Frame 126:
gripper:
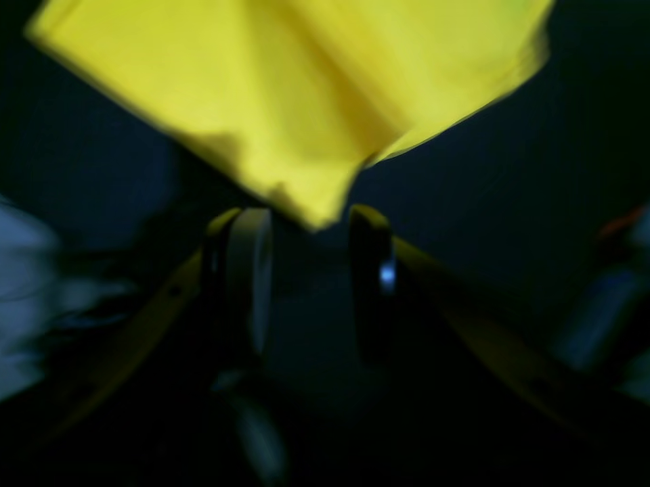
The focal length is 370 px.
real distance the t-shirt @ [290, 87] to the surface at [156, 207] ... 11.0 cm
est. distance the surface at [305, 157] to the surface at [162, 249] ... 11.0 cm
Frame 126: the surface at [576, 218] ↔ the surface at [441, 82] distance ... 23.8 cm
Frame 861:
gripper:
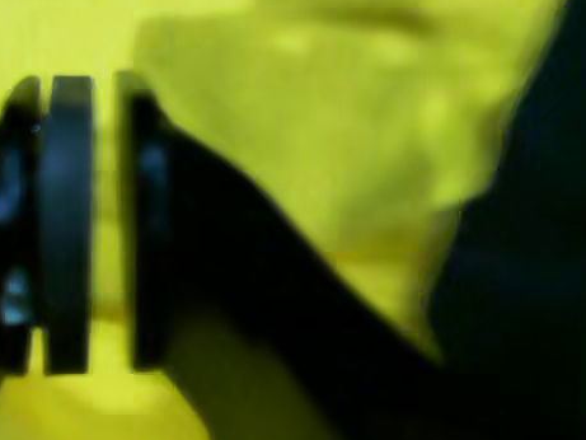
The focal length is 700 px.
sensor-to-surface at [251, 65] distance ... 18.3 cm
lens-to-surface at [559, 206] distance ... 20.5 cm
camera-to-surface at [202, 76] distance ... 18.3 cm
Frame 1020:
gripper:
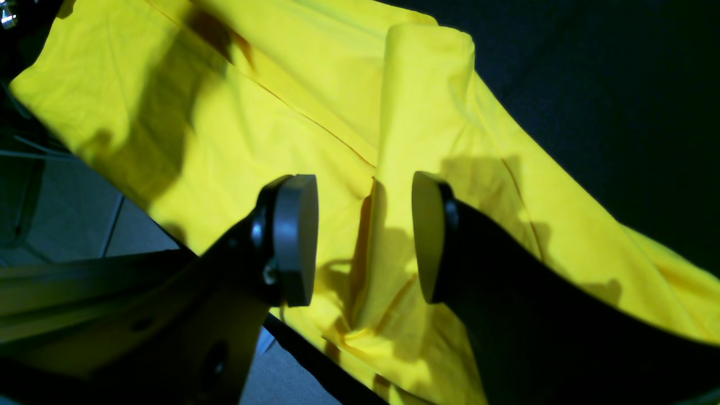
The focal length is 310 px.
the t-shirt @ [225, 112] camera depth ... 27.0 cm
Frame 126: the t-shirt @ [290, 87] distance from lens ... 22.7 cm
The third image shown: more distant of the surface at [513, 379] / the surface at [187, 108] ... the surface at [187, 108]
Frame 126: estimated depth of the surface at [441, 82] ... 26.8 cm
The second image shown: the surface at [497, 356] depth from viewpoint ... 20.8 cm
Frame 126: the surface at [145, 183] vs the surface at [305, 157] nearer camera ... the surface at [145, 183]
